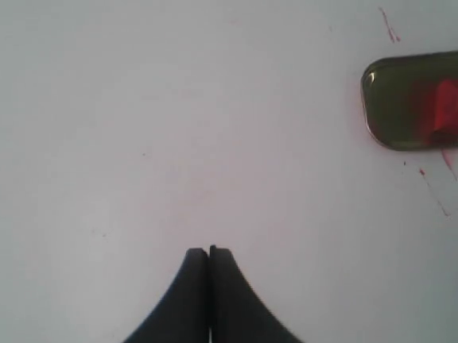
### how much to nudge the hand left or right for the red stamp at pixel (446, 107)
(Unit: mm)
204 to the right

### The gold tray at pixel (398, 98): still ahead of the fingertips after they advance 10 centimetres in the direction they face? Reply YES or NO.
YES

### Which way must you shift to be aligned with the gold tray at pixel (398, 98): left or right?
right

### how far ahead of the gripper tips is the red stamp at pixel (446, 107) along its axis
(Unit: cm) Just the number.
23.1

